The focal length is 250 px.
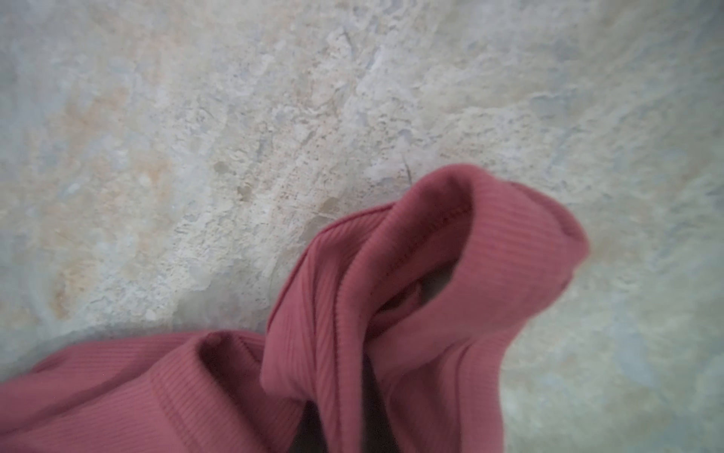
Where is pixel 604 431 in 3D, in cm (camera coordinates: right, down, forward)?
(9.9, 7.3, 9.6)

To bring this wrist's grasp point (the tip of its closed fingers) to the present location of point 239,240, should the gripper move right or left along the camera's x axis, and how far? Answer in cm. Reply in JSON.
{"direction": "left", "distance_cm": 4.2}

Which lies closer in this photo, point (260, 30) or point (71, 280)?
point (260, 30)

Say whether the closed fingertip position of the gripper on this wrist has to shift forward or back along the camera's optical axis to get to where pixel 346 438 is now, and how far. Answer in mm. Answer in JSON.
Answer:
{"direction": "back", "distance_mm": 28}

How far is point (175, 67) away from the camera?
10.0 cm

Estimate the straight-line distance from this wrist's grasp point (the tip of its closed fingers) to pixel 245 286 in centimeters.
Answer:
5.0

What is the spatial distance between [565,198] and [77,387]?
20.6cm

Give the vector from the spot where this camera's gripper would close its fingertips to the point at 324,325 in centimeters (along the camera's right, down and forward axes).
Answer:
(-0.5, -2.2, -1.6)

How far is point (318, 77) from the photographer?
0.094 m

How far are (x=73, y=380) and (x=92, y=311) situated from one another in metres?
0.027

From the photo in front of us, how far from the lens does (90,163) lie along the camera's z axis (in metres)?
0.109

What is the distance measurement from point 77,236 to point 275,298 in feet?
0.308

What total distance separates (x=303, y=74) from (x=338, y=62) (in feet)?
0.044

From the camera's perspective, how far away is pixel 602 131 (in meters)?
0.085

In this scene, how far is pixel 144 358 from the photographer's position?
107 mm

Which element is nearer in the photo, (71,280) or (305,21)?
(305,21)

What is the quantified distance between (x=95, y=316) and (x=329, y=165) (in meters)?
0.126

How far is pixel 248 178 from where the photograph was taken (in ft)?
0.333

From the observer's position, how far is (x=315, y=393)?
0.238ft

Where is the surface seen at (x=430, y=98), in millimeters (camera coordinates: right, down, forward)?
(31, -42, 90)

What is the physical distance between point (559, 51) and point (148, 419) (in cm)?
18.6

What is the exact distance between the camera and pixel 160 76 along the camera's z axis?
0.101m

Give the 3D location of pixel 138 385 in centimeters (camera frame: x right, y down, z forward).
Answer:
(-7.5, 5.5, 9.3)

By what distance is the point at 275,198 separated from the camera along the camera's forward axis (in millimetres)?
101

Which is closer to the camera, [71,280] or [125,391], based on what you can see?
[125,391]
